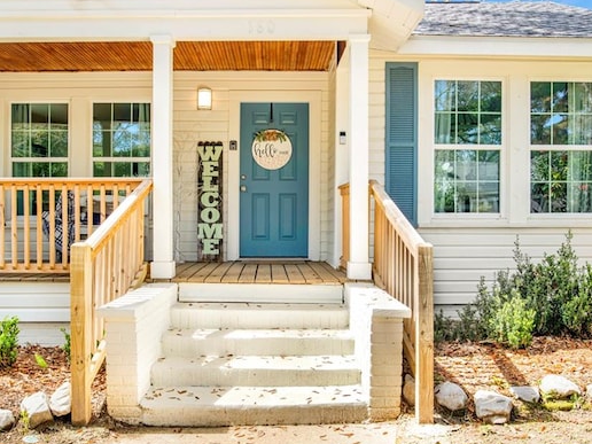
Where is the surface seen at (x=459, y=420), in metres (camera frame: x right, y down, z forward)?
(1.03, 1.26, 3.34)

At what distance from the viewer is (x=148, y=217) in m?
6.39

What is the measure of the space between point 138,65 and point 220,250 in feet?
8.14

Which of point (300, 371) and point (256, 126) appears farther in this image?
point (256, 126)

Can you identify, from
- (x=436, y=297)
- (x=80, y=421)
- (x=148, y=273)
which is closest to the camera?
(x=80, y=421)

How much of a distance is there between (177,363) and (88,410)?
0.69 metres

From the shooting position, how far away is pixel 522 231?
229 inches

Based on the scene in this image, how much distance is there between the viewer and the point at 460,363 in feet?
13.6

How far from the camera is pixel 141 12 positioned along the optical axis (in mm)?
4677

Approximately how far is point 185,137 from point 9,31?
2323 millimetres

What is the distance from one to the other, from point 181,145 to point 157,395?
383cm

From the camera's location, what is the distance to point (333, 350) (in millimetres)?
3972

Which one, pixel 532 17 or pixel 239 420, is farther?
pixel 532 17

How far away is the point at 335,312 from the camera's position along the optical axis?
4308mm

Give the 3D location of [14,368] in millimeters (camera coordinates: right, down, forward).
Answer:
(-2273, 1185, 4106)

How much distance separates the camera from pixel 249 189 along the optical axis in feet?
21.7

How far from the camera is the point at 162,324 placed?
13.1ft

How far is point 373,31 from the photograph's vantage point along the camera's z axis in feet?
16.8

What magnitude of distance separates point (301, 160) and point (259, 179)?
58 cm

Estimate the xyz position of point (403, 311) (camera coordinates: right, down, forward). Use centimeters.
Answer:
(70, 58, 341)

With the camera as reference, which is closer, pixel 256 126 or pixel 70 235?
pixel 70 235

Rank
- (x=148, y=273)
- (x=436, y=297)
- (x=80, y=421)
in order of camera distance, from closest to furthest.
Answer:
1. (x=80, y=421)
2. (x=148, y=273)
3. (x=436, y=297)

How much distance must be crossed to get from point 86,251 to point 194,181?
11.2 feet
